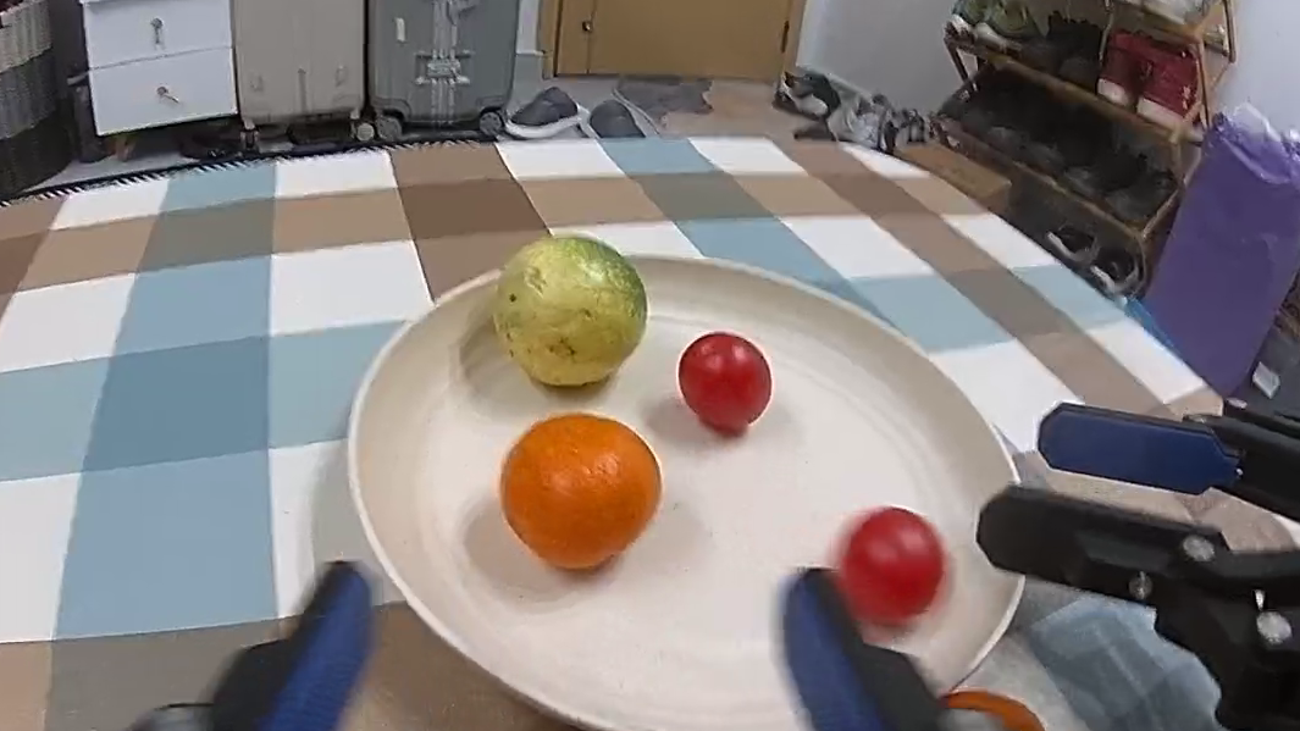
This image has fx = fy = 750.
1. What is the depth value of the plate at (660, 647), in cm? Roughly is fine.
18 centimeters
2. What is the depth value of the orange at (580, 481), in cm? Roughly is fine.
18 centimeters
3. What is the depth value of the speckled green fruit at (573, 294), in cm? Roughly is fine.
23 centimeters
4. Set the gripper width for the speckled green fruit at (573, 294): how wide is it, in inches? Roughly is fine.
2 inches
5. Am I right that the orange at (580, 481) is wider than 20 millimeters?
yes
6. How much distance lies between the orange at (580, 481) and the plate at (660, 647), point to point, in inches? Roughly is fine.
2 inches
